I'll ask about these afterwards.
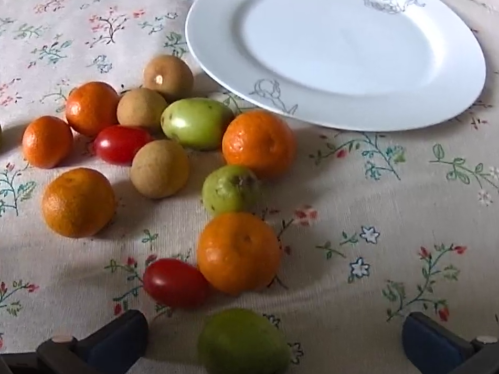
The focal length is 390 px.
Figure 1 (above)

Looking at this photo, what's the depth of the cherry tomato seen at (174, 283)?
Roughly 0.147 m.
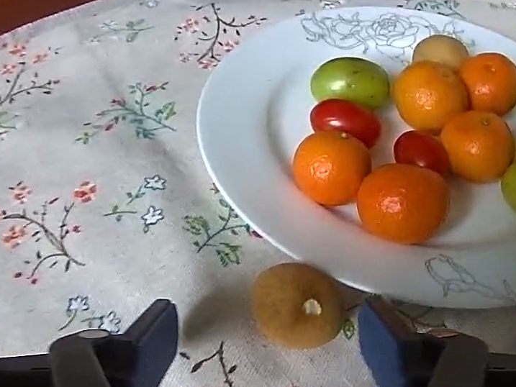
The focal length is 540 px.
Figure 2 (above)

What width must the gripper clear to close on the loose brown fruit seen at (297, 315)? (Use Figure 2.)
Roughly 0.030 m.
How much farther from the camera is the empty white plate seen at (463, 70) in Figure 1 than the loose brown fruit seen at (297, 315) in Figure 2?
0.064 m.
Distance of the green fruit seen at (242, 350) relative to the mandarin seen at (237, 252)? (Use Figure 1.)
Roughly 0.036 m.
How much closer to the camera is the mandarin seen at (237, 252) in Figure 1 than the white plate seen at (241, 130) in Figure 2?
0.085 m.
